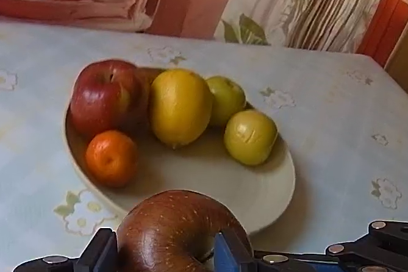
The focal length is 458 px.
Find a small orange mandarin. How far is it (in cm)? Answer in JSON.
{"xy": [111, 157], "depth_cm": 32.3}
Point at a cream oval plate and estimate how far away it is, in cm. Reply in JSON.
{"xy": [264, 202], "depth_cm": 36.9}
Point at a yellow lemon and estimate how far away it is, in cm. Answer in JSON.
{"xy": [180, 107], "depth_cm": 36.4}
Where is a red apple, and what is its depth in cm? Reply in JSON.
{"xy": [105, 98], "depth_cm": 33.7}
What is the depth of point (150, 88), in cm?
37.7
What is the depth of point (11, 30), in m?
0.472
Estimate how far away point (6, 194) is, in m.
0.312
